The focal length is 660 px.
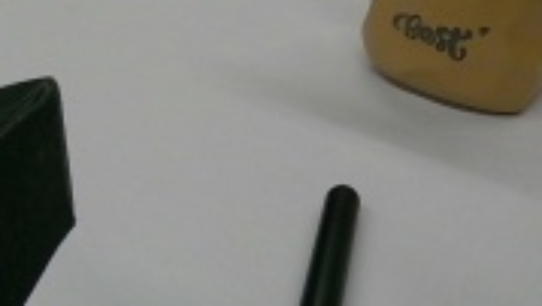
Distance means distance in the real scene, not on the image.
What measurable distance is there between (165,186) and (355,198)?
6.9 cm

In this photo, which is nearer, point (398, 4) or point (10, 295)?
point (10, 295)

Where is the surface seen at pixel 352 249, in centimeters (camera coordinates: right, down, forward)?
(2.6, 3.0, 20.7)

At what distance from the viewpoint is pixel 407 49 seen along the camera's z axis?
253mm

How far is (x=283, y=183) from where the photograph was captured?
233 millimetres

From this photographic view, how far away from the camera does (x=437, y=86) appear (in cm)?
25.3

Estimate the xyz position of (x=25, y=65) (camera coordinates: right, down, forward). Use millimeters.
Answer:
(-112, -41, 307)

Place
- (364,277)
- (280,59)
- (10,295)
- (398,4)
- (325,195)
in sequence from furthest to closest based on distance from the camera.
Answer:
(280,59), (398,4), (325,195), (364,277), (10,295)

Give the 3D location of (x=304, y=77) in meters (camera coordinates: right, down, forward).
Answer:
(0.015, -0.033, 0.285)

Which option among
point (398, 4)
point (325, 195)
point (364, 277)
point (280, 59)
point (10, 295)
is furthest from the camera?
point (280, 59)

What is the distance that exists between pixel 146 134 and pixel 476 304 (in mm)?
138

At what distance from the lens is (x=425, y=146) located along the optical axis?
0.24 meters

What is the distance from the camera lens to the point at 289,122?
26.0 centimetres

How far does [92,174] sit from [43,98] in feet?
0.55

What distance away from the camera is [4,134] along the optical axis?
0.245ft

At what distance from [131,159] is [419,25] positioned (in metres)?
0.12

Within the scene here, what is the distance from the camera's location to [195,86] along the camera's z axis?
285mm

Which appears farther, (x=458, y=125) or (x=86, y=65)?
(x=86, y=65)

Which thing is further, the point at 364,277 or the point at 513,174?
the point at 513,174

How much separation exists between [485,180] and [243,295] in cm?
9.3

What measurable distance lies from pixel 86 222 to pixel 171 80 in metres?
0.09

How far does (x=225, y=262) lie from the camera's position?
8.17 inches

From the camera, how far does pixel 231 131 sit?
25.8 centimetres
